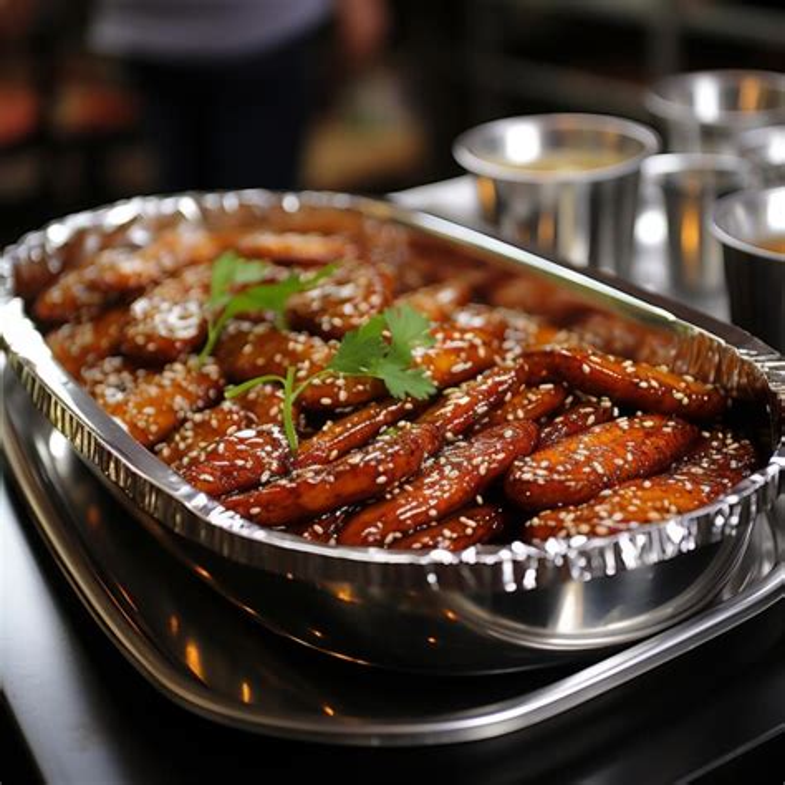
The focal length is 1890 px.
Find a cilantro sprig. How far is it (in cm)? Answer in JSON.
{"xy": [363, 360], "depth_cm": 57.0}
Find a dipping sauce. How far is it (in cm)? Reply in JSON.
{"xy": [567, 161], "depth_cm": 76.8}
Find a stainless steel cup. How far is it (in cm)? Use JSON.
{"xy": [562, 183], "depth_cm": 70.0}
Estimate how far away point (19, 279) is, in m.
0.709
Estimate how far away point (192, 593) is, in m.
0.557
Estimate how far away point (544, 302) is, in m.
0.648
